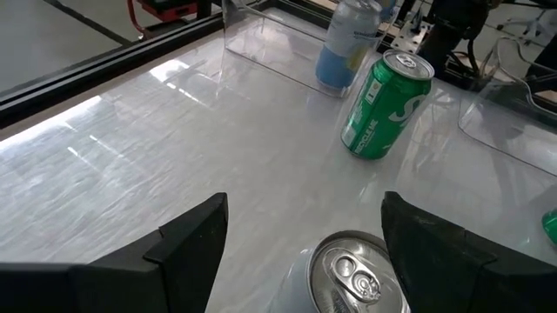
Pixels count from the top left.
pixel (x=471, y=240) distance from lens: 69 millimetres
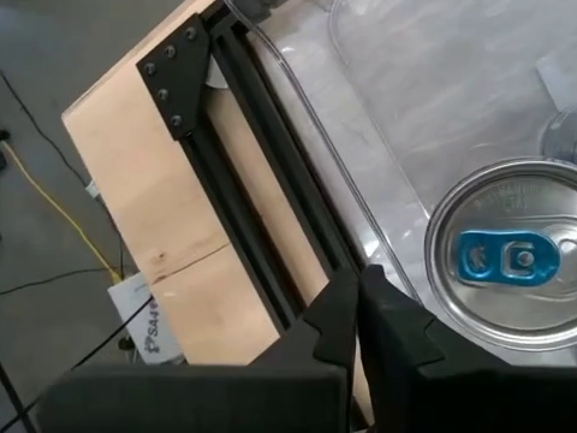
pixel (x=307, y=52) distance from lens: 255 millimetres
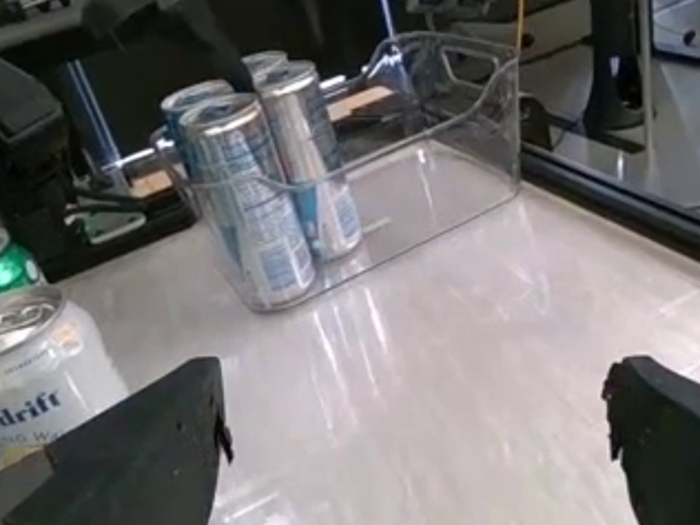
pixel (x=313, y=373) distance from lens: 429 millimetres
